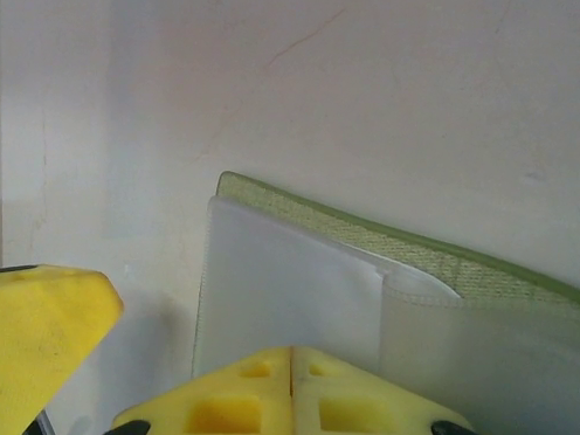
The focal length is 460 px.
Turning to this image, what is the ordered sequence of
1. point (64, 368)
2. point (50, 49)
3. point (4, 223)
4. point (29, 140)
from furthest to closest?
point (4, 223) → point (29, 140) → point (50, 49) → point (64, 368)

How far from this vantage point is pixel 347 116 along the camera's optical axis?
97 mm

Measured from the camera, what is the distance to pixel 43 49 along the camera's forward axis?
1.016 ft

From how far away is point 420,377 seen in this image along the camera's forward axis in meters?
0.085

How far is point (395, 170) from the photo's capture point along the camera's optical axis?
0.088m

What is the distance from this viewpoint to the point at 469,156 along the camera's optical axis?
76mm

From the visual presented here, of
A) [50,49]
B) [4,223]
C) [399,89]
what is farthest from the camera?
[4,223]

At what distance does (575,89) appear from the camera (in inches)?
2.50

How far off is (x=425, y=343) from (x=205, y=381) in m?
0.040

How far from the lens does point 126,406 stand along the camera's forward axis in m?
0.210

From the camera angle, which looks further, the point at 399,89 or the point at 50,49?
the point at 50,49

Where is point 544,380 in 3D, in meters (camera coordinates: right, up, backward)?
(0.038, -0.024, -0.069)

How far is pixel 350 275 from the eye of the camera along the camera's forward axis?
0.323ft

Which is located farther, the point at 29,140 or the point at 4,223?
the point at 4,223

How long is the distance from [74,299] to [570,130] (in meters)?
0.132

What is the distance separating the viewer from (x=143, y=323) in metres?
0.191

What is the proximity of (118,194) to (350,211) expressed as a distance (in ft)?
0.463

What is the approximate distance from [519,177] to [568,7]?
2.5 centimetres

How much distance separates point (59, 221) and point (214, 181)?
0.200 m

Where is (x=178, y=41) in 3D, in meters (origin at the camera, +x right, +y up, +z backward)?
(-0.038, 0.060, -0.154)

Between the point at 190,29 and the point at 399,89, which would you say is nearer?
the point at 399,89

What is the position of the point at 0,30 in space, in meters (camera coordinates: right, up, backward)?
(-0.290, 0.187, -0.448)

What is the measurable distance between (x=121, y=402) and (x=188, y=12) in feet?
0.578
